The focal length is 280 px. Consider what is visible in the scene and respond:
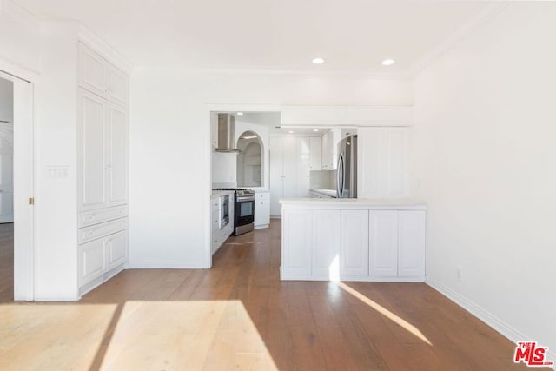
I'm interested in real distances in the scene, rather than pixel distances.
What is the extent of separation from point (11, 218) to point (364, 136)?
859cm

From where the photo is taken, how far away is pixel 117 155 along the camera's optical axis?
341 centimetres

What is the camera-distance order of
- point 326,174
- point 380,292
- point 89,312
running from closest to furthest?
point 89,312 → point 380,292 → point 326,174

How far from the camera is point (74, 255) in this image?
8.96 feet

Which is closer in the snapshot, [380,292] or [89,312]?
[89,312]

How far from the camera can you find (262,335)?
6.95 feet

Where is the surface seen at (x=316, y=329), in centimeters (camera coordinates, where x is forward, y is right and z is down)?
(222, 31, 115)

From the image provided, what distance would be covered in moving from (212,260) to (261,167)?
11.2ft

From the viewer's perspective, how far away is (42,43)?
270 centimetres

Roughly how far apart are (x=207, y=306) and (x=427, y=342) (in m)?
1.85

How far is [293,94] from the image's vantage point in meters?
3.75

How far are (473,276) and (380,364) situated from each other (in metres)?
1.39

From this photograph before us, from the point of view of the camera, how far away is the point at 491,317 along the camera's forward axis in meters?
2.31

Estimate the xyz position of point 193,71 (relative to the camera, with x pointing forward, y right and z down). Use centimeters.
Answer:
(366, -111, -149)

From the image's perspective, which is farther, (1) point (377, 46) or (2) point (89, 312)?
(1) point (377, 46)

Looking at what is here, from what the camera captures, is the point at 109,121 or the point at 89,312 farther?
the point at 109,121

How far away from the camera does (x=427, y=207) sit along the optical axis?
3.35 metres

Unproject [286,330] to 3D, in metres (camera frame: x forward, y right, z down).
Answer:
(2.20, 0.07, 1.15)

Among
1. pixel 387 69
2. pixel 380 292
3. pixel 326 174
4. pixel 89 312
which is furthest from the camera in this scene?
pixel 326 174

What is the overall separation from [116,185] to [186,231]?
1015 mm

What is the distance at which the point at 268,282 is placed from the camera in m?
3.26

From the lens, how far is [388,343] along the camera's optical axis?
2.03m

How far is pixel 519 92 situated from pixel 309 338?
7.93ft
